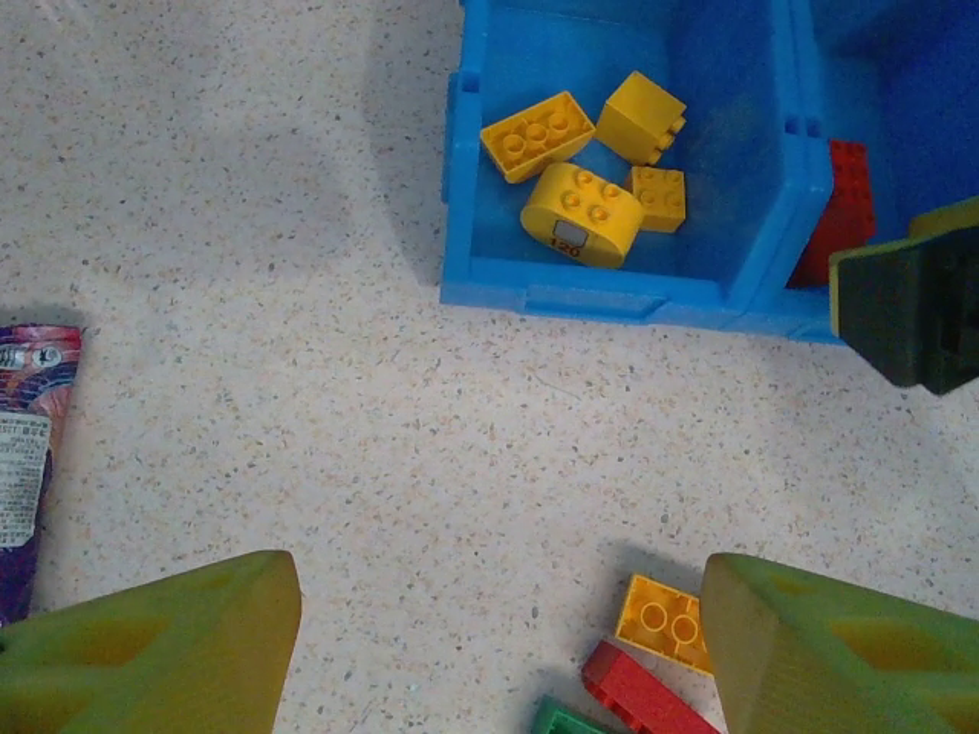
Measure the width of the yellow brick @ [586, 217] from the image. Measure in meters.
From the image, the width of the yellow brick @ [586, 217] is estimated at 0.060 m.
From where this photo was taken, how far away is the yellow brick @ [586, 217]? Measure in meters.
Seen from the camera, the yellow brick @ [586, 217] lies at a depth of 0.315 m.
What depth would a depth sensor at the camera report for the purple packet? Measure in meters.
The z-distance from the camera to the purple packet is 0.286 m.
